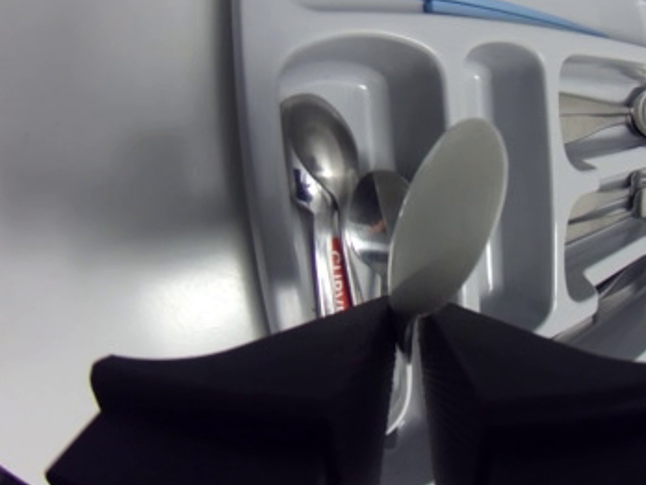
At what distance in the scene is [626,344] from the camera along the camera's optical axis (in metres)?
0.22

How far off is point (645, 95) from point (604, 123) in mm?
57

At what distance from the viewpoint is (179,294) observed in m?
0.15

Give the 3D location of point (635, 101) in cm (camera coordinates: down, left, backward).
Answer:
(-10.0, -22.4, -23.2)

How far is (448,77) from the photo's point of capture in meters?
0.13

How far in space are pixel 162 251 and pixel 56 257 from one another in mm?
42

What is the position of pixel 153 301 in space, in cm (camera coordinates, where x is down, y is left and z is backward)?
(2.3, 6.4, -14.7)

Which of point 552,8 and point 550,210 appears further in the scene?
point 552,8

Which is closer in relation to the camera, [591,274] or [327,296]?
[327,296]

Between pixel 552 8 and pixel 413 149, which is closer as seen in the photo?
pixel 413 149

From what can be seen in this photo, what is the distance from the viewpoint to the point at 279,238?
0.13m

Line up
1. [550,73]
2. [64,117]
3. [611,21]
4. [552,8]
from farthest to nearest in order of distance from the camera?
[611,21] → [552,8] → [550,73] → [64,117]

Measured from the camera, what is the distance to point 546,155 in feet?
0.51

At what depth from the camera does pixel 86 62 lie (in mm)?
122

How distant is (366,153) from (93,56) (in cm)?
11.2

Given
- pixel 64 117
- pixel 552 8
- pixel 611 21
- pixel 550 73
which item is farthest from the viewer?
pixel 611 21

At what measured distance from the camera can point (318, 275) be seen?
0.15 metres

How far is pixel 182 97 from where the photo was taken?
0.453 ft

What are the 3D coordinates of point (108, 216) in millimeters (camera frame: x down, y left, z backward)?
(-7, 77, -136)

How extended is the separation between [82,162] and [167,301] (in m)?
0.06

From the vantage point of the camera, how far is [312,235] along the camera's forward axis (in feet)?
0.50

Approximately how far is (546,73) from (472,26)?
0.04m

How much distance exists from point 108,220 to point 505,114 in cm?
16.5
